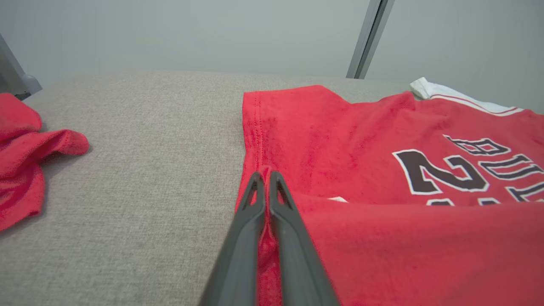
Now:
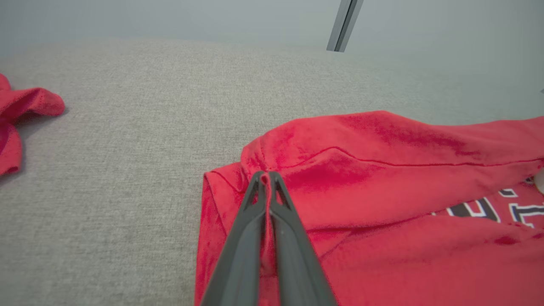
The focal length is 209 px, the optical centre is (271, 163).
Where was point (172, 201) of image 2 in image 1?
[184, 256]
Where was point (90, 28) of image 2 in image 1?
[122, 58]
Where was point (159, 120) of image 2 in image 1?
[178, 161]
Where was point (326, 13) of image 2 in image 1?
[346, 40]
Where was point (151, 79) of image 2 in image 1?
[172, 116]
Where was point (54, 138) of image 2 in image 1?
[76, 179]
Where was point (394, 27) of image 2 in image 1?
[417, 51]
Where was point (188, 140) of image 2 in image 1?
[204, 184]
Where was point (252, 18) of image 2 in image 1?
[272, 47]
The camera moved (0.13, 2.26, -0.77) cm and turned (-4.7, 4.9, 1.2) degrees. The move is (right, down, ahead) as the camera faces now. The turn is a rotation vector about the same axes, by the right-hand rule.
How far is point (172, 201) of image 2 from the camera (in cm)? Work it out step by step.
In image 1: (184, 256)
Lens distortion: small
Corrected for the turn = (184, 256) rotated by (4.7, -4.9, -1.2) degrees = (167, 241)
Disparity in y = 241 − 201 = 40 px
Pixels from centre = 241 − 163 = 78 px
Depth = (focal length × move down − pixels from centre × move ahead) / disparity = (209 × 2.26 − 78 × (-0.77)) / 40 = (472.34 − (-60.06)) / 40 = 532.4 / 40 = 13.3 cm
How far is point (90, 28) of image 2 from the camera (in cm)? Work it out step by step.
In image 1: (122, 58)
Lens distortion: too large to triangulate
Depth ≈ 50.0 cm
